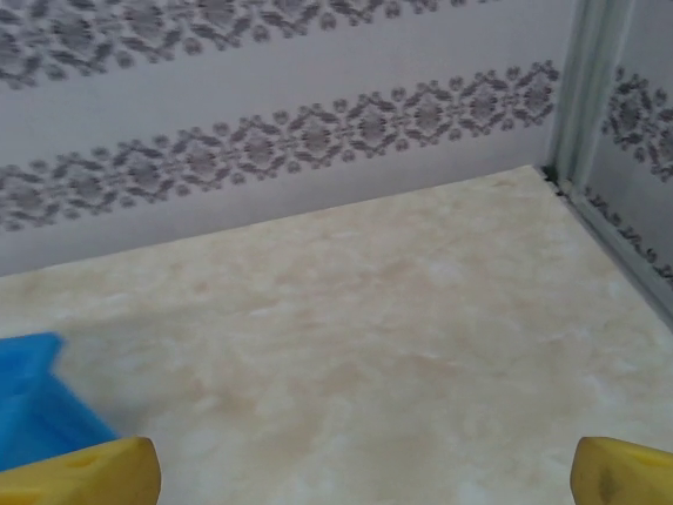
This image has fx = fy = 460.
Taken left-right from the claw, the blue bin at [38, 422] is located 6.8in left.
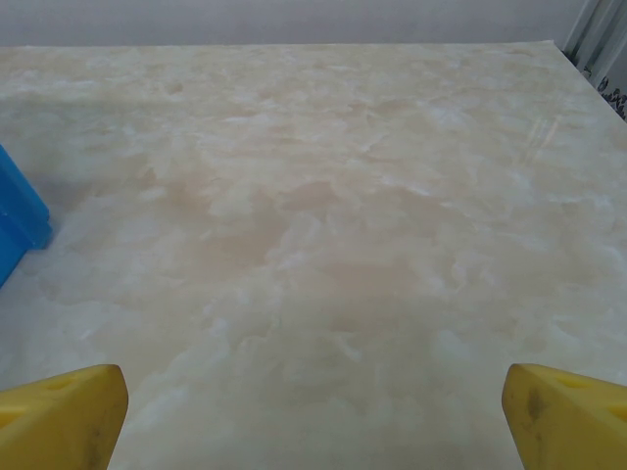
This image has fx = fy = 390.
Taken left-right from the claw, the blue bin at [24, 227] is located 6.2in left.
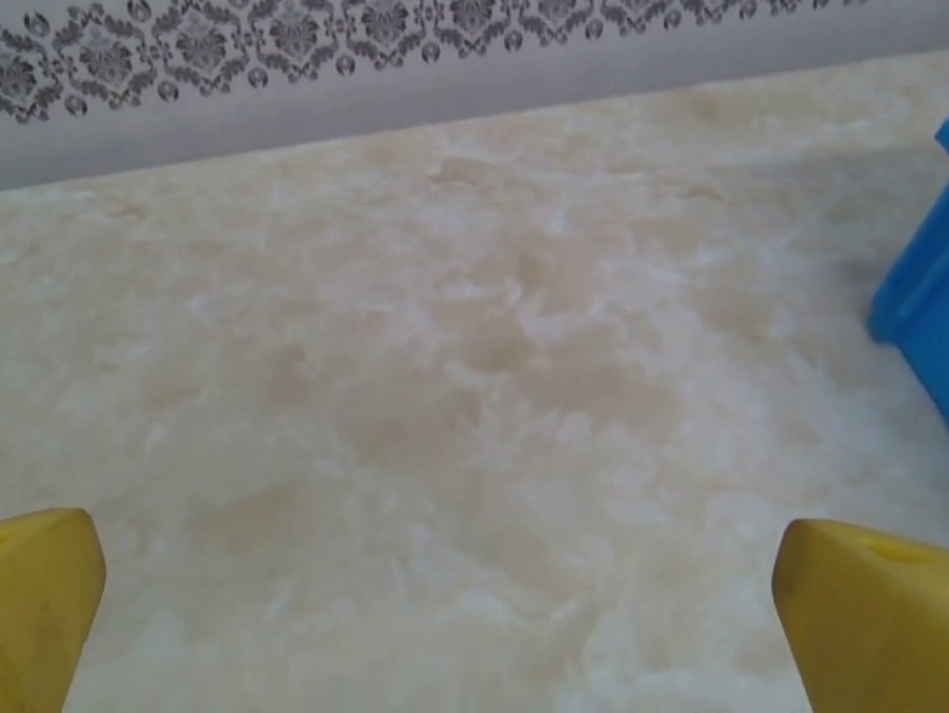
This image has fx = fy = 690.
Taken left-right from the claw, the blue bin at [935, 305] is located 9.2in right.
